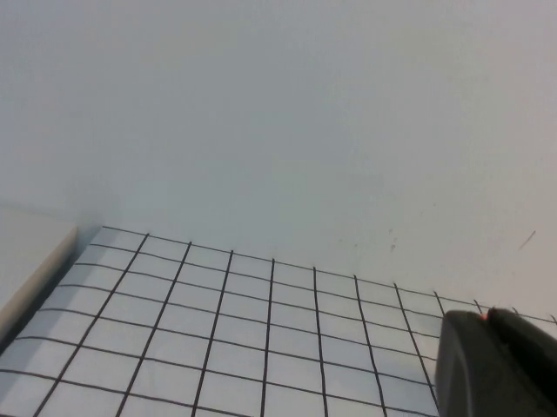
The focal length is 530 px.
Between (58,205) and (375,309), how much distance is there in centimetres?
35.4

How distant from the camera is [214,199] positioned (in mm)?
566

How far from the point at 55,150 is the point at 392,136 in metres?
0.342

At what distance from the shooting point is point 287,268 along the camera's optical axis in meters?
0.587

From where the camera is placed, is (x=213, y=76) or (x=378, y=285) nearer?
(x=213, y=76)

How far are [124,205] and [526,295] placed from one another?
0.463 meters

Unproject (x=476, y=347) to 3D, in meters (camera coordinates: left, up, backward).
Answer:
(-0.035, -0.024, -0.095)

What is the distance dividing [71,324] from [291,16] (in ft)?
1.059

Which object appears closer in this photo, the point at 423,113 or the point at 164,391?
the point at 164,391

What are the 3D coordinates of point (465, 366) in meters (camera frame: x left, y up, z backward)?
(-0.032, -0.027, -0.094)

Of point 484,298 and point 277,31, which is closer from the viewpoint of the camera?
point 277,31

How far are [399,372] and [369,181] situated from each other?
19.5 centimetres

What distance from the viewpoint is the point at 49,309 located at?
0.431 m

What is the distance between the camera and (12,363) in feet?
1.205

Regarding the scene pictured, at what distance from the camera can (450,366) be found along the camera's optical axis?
0.107 m

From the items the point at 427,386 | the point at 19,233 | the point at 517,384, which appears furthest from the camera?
the point at 19,233

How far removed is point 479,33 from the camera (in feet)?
1.598

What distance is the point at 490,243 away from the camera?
58.5 centimetres

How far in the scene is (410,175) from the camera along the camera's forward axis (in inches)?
21.57

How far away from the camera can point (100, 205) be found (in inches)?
22.52

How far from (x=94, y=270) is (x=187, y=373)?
162 mm

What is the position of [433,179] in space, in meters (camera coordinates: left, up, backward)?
(-0.159, 0.036, -0.551)

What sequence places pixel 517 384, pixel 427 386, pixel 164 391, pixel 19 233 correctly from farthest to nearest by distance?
pixel 19 233
pixel 427 386
pixel 164 391
pixel 517 384
